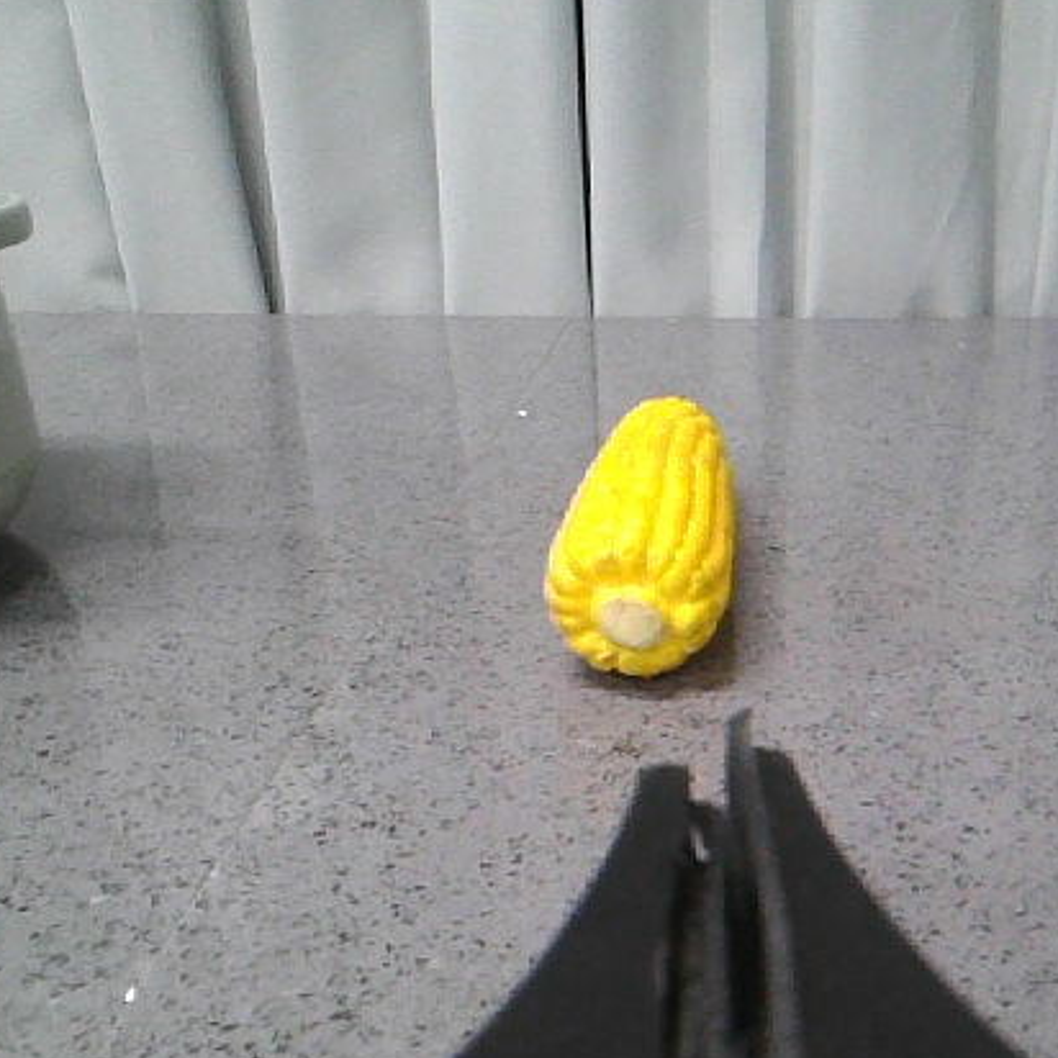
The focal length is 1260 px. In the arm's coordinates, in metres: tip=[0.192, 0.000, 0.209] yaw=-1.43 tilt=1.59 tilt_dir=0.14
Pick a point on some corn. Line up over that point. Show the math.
Corn: at (638, 540)
Spot straight below the gripper: below the picture
Gap right in the picture ~ -0.023 m
Gap up in the picture ~ 0.215 m
Picture right, in the arm's axes = (cos(yaw), sin(yaw)) = (cos(-1.43), sin(-1.43)) = (0.140, -0.990)
Picture up, in the arm's axes = (-sin(yaw), cos(yaw)) = (0.990, 0.140)
Move = gap right * picture right + gap up * picture up = -0.023 * (0.140, -0.990) + 0.215 * (0.990, 0.140) = (0.210, 0.053) m
Goal = tip + move = (0.192, 0.000) + (0.210, 0.053) = (0.402, 0.053) m
Distance to move = sqrt(0.210**2 + 0.053**2) = 0.217 m
Lined up already (within 0.02 m)? 0.217 >= 0.02, so no
